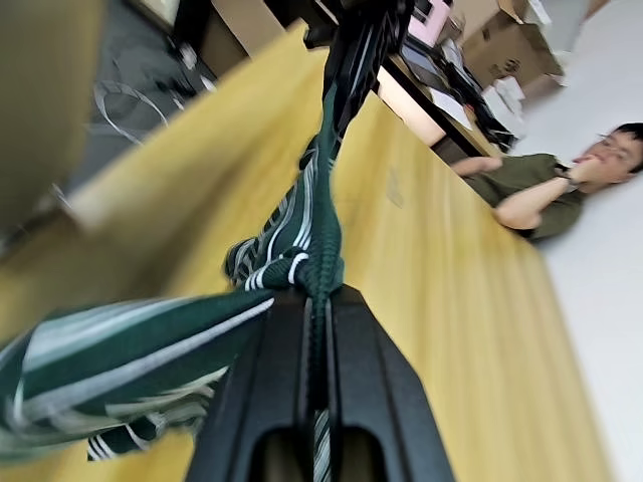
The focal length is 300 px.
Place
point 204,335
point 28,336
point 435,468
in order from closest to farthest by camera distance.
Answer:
point 435,468, point 204,335, point 28,336

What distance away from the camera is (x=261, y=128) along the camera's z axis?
1.769ft

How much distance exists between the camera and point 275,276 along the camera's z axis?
10.5 centimetres

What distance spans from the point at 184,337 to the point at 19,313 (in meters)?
0.275

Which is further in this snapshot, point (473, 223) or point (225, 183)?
point (473, 223)

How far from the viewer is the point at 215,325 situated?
0.317 feet

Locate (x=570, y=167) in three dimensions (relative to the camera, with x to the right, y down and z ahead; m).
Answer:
(0.872, -0.326, 1.067)

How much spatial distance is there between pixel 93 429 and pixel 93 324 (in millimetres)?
44

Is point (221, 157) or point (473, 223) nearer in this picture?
point (221, 157)

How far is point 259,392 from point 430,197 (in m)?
0.815

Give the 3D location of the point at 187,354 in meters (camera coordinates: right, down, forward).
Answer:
(-0.043, 0.031, 0.099)

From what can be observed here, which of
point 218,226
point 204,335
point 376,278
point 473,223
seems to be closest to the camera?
point 204,335

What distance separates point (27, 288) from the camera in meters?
0.273

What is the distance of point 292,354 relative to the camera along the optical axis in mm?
66

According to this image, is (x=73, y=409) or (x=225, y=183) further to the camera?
(x=225, y=183)

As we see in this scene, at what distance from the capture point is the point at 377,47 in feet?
0.680

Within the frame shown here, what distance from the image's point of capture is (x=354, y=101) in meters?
0.208

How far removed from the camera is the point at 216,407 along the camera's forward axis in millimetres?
60

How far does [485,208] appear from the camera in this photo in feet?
3.257

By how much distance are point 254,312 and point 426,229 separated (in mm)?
669

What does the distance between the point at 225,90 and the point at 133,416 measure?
0.545 meters

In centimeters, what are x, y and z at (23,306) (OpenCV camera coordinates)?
(-26.3, 4.1, 26.6)

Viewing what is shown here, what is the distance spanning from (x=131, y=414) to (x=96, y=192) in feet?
1.037
